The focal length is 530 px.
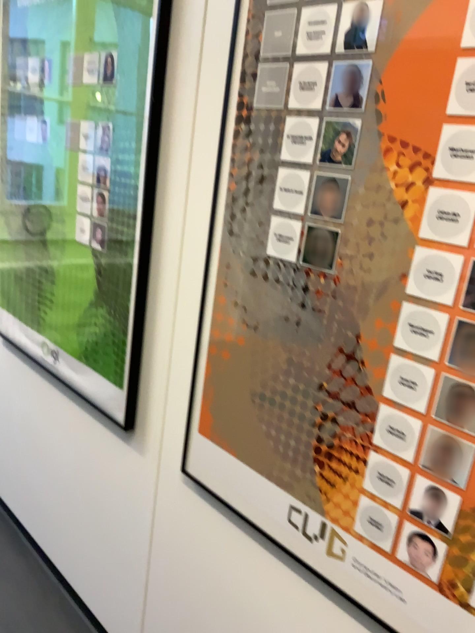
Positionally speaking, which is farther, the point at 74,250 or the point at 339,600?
the point at 74,250

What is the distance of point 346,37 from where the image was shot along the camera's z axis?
858mm

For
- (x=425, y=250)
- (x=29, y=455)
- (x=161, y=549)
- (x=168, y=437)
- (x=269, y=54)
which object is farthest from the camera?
(x=29, y=455)

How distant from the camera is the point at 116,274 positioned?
4.62 feet

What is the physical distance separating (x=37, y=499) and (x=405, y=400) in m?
1.66

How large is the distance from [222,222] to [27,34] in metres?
1.02

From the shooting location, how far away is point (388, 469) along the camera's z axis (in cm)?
89

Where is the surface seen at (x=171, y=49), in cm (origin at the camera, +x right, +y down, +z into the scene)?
(-15, -58, 119)

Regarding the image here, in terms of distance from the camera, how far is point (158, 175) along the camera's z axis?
127 centimetres

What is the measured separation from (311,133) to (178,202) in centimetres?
41

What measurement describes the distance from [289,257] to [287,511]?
1.67ft

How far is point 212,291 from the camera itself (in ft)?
3.76

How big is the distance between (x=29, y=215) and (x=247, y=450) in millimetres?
1115

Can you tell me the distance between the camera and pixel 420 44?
2.54ft

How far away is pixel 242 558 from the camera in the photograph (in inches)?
47.6

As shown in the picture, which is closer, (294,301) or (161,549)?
(294,301)

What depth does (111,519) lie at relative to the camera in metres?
1.62

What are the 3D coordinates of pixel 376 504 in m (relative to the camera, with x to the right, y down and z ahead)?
(0.24, 0.34, 0.91)

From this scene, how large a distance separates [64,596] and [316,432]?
1426 millimetres

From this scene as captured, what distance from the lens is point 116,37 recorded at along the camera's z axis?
128cm

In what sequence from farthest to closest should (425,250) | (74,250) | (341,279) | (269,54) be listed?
(74,250) → (269,54) → (341,279) → (425,250)

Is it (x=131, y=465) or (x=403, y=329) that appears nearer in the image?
(x=403, y=329)

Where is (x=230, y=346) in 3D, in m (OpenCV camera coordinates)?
(-0.01, 0.08, 1.13)
